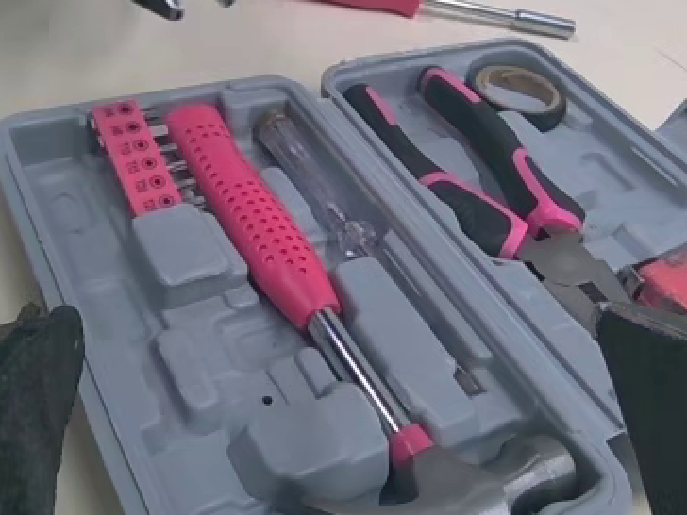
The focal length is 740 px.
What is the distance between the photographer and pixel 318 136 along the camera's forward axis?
0.882ft

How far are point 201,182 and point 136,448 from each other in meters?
0.100

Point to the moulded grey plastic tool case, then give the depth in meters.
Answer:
[234, 363], 0.202 meters

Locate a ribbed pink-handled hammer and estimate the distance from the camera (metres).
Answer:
(253, 223), 0.230 metres

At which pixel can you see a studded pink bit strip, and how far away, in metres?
[142,155], 0.245 metres

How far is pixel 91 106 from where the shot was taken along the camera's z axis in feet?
0.812

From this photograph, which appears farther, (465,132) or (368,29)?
(368,29)

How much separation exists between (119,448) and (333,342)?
67mm

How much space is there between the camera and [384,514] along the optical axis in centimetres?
17.9

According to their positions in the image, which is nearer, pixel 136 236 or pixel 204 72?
pixel 136 236

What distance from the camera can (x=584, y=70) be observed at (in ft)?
1.261

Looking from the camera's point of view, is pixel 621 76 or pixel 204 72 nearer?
pixel 204 72

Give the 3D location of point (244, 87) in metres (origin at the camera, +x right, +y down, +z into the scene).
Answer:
(-0.037, -0.063, 0.274)

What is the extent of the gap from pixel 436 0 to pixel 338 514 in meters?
0.296

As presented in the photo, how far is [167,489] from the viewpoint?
0.561 feet

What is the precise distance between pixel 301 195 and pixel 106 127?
0.229ft

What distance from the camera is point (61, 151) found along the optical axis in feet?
0.798

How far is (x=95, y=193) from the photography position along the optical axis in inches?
9.37

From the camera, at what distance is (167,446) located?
18.0 centimetres

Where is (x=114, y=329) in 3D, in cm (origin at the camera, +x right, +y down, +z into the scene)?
(-6.3, 2.0, 19.9)
